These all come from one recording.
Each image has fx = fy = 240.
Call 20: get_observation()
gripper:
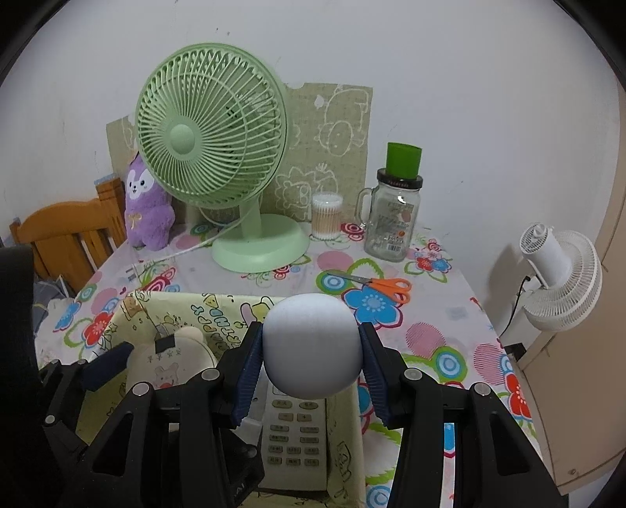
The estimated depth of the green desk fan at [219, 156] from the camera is 22.3 cm.
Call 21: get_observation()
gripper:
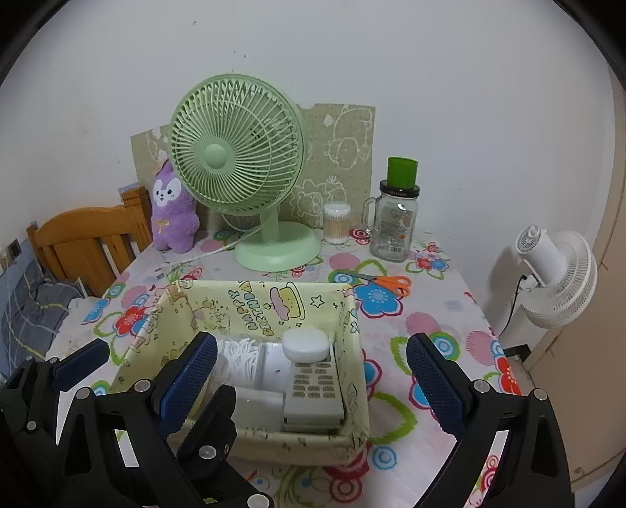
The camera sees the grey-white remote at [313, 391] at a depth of 18.0 cm.
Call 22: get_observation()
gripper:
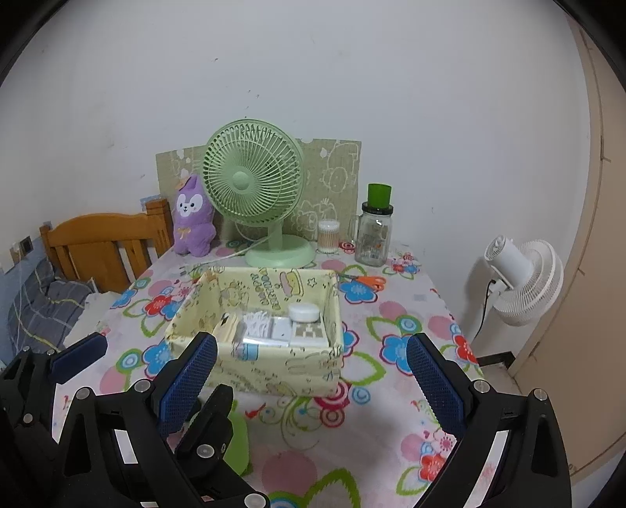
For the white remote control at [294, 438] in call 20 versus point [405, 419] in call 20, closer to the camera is point [405, 419] in call 20.
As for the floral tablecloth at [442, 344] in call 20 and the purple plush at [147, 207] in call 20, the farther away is the purple plush.
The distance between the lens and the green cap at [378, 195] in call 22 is 48.6 cm.
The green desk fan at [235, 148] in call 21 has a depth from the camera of 26.3 cm.
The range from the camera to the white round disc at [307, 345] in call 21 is 22.2 cm.
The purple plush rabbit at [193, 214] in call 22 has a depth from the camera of 56.2 cm.
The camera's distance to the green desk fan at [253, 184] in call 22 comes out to 40.1 cm.
